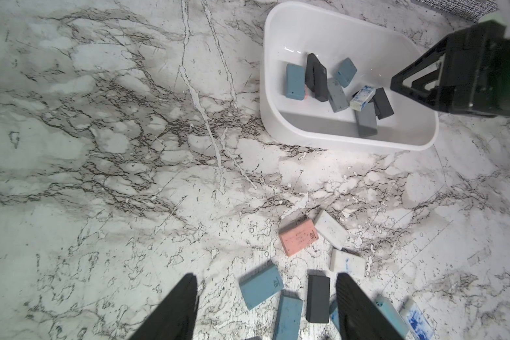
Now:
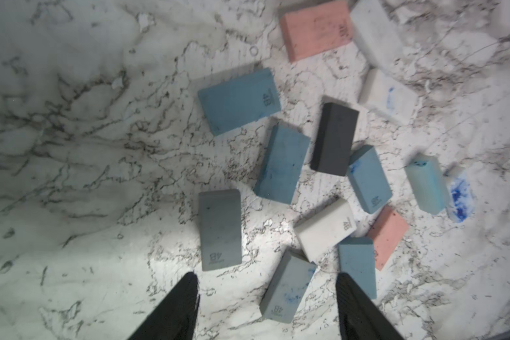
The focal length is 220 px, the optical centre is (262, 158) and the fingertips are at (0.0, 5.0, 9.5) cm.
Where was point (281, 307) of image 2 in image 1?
out of view
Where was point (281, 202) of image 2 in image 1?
out of view
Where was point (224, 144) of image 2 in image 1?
[253, 312]
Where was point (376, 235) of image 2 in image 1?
out of view
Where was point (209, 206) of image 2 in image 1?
out of view
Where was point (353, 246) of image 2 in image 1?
out of view
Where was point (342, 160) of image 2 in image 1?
[325, 312]
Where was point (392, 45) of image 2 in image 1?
[342, 235]
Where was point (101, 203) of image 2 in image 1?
out of view
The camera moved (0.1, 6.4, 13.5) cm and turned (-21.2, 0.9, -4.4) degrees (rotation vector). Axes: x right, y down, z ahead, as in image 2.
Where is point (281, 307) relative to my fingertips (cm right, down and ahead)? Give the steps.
Same point in image 1: out of view, so can't triangulate
Depth by eye ≈ 15.1 cm
Right of the camera ≈ 1.3 cm
Down from the camera ≈ 9.6 cm
Offset = (right, down, depth) - fingertips = (1.3, 9.6, 15.1) - (0.0, 5.0, 9.5) = (1.3, 4.6, 5.6) cm
Between the fingers? no
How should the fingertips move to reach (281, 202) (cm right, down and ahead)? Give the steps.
Same point in image 1: out of view, so can't triangulate
Depth by eye ≈ 13.9 cm
Right of the camera ≈ 1.2 cm
Down from the camera ≈ 2.6 cm
Offset = (right, down, depth) - fingertips = (1.2, 2.6, 13.9) - (0.0, 5.0, 9.5) = (1.2, -2.4, 4.4) cm
Between the fingers? no
